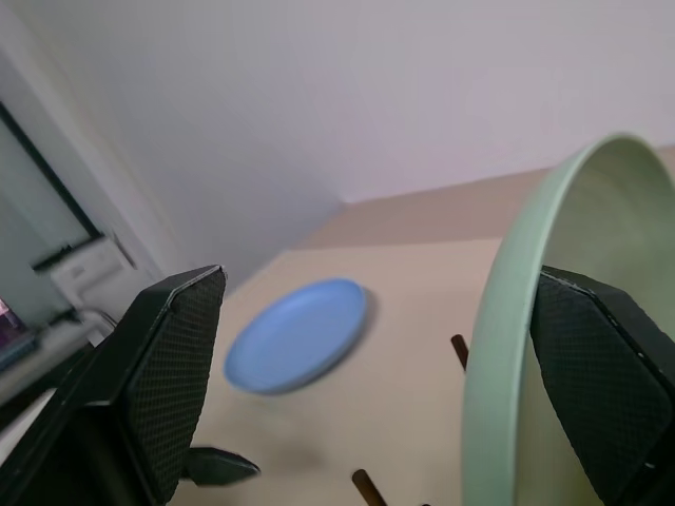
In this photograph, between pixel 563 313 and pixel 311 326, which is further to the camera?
pixel 311 326

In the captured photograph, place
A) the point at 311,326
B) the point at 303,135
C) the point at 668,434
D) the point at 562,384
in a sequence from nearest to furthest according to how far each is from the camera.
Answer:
the point at 668,434, the point at 562,384, the point at 311,326, the point at 303,135

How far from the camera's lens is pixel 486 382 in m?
0.084

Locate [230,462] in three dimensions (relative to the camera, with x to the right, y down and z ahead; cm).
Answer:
(-6.5, 13.5, 26.5)

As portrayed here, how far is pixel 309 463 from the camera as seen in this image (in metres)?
0.331

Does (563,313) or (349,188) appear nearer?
(563,313)

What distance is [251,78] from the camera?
90.0cm

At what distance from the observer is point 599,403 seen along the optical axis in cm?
7.0

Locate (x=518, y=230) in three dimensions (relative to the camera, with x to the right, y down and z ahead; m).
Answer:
(0.044, -0.005, 0.097)

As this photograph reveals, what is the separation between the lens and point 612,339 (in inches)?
2.65

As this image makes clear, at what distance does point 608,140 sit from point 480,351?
0.093 meters

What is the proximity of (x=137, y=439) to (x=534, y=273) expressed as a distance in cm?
7.9

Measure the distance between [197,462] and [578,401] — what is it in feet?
0.848

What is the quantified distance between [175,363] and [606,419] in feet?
0.241

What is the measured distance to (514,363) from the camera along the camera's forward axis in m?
0.082

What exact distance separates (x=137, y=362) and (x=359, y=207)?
2.767ft

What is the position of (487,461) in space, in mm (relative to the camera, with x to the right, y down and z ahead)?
(30, 40, 79)

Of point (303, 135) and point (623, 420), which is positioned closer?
point (623, 420)

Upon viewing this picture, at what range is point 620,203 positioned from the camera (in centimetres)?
14.8

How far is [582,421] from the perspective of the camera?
0.074 meters

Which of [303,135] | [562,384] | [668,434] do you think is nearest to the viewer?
[668,434]

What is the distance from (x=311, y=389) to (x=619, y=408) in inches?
14.76

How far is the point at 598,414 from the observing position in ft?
0.231
